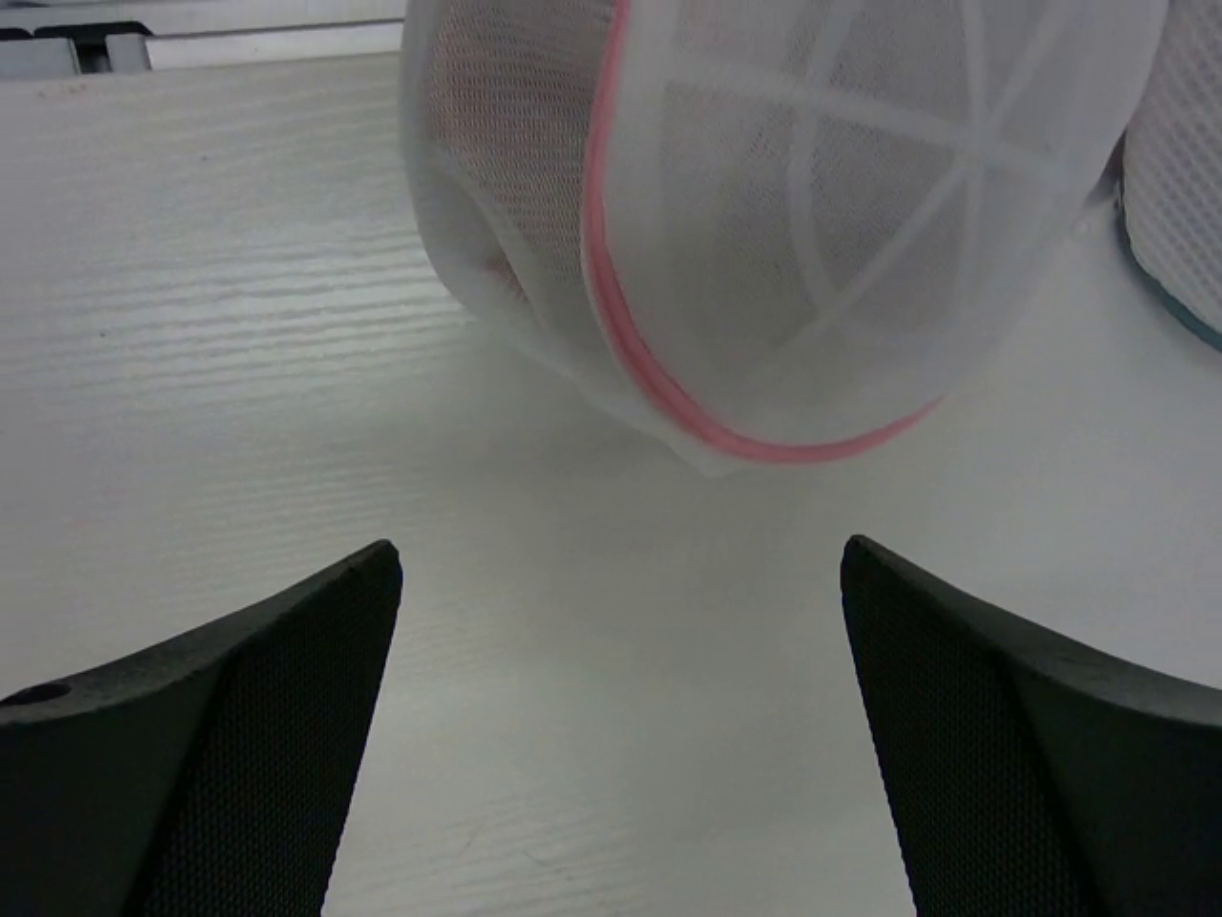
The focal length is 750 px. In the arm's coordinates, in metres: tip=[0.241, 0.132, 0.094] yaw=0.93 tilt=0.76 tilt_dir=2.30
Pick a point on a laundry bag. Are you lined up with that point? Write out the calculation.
Laundry bag: pixel (1173, 144)
Going straight down, the gripper lands at: (562, 480)
Error right in the picture ≈ 0.179 m
Error up in the picture ≈ 0.103 m
Picture right, in the arm's axes = (cos(yaw), sin(yaw)) = (cos(0.93), sin(0.93)) = (0.598, 0.802)
Picture up, in the arm's axes = (-sin(yaw), cos(yaw)) = (-0.802, 0.598)
Move = error right * picture right + error up * picture up = 0.179 * (0.598, 0.802) + 0.103 * (-0.802, 0.598) = (0.024, 0.205) m
Target = tip + move = (0.241, 0.132) + (0.024, 0.205) = (0.265, 0.337) m
Distance to move = sqrt(0.024^2 + 0.205^2) = 0.206 m
Lined up (within 0.02 m)? 0.206 >= 0.02, so no
